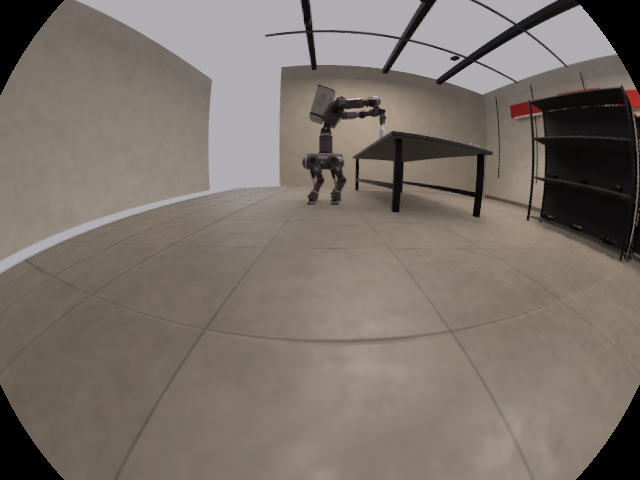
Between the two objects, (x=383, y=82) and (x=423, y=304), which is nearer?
(x=423, y=304)

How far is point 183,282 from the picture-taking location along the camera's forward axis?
636 mm

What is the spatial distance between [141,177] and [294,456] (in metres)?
5.358

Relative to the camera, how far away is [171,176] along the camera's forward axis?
4484 mm

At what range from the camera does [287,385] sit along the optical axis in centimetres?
30.9

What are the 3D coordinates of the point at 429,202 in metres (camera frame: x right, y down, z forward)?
(1.728, -0.592, 2.997)

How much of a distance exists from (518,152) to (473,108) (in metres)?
2.513

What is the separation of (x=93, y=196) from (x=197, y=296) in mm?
4078

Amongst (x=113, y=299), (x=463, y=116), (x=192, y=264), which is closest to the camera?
(x=113, y=299)

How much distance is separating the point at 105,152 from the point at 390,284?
4861mm

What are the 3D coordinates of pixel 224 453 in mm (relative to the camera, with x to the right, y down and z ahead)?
(-135, 302, 166)

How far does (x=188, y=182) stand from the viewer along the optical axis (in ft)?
17.424

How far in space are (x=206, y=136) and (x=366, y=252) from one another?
290.79 inches

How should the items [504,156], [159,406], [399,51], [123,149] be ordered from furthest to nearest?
[504,156] > [399,51] > [123,149] > [159,406]

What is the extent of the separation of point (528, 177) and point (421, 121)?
3.965 m

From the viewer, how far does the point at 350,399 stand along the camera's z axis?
28.0cm

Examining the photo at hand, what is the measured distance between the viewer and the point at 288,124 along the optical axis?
5.946m

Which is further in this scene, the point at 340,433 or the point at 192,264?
the point at 192,264

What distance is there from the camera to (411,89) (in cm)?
537.4

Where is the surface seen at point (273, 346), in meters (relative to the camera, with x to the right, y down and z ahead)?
(-0.099, 0.226, 0.403)

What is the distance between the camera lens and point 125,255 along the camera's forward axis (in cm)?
83.4

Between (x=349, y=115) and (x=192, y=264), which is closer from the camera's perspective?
(x=192, y=264)

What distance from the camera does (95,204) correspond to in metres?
2.204
